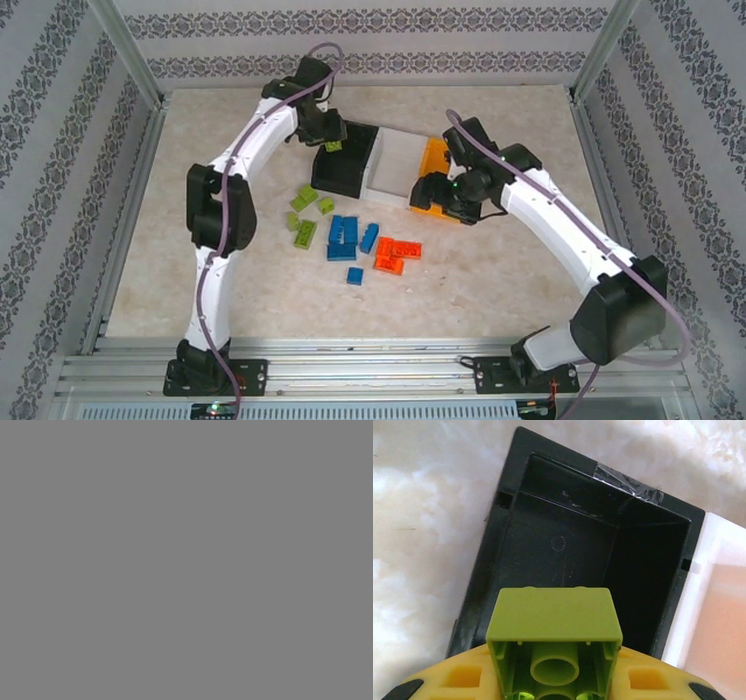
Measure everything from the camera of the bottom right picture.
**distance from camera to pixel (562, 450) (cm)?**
Somewhere near 11.9 centimeters.

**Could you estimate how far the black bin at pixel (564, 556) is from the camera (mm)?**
Approximately 205 millimeters.

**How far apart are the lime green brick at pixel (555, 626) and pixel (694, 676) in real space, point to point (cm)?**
It comes to 3.9 centimeters.

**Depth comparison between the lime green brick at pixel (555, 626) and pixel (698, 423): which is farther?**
The farther one is pixel (698, 423).

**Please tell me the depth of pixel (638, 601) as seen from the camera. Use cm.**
That's 16.8 centimeters.

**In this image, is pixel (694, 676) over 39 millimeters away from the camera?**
yes

